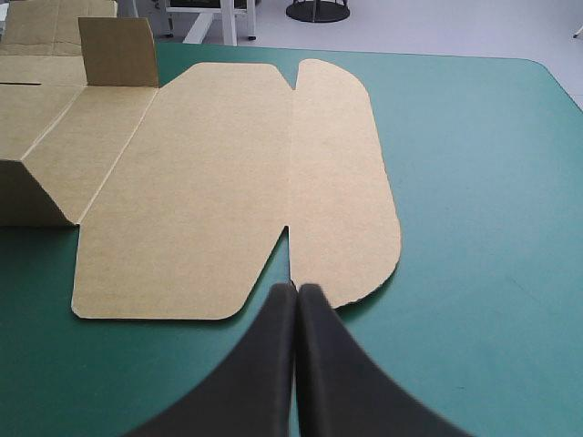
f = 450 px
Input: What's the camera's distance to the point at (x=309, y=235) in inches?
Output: 15.2 in
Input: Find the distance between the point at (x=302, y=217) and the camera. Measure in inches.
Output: 15.9 in
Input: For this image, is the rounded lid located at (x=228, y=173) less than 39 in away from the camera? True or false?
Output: true
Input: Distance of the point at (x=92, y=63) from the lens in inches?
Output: 22.3 in
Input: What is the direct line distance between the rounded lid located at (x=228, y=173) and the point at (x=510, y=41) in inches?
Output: 105.9 in
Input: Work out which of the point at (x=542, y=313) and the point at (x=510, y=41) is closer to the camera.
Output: the point at (x=542, y=313)
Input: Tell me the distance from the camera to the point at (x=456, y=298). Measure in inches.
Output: 13.4 in
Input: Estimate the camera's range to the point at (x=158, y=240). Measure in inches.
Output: 14.8 in
